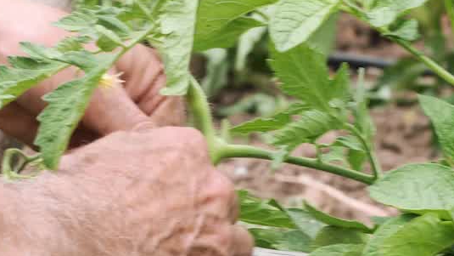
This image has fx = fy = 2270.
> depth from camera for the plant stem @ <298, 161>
47.7 inches
